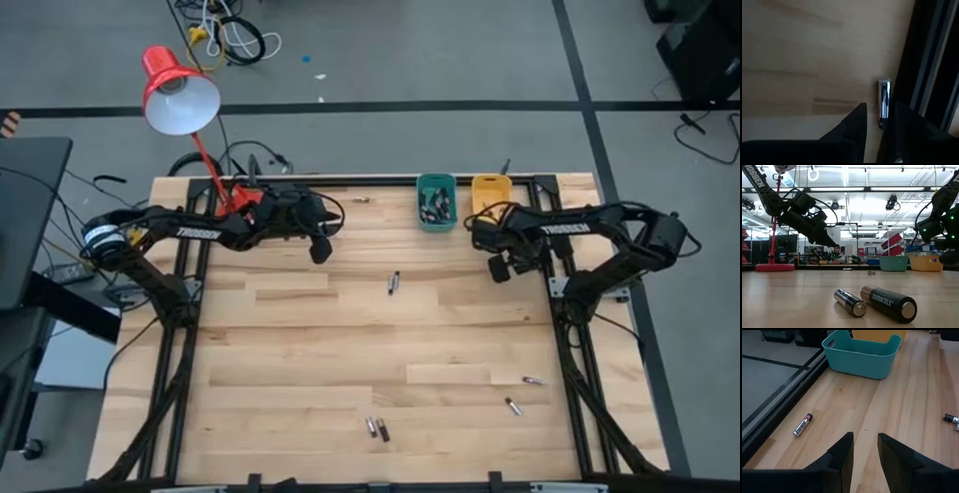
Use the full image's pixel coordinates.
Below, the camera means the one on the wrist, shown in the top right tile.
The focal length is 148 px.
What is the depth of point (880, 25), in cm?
10.5
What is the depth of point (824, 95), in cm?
9.9
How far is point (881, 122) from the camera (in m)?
0.124
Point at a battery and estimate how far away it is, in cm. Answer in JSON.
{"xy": [884, 104], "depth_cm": 11.9}
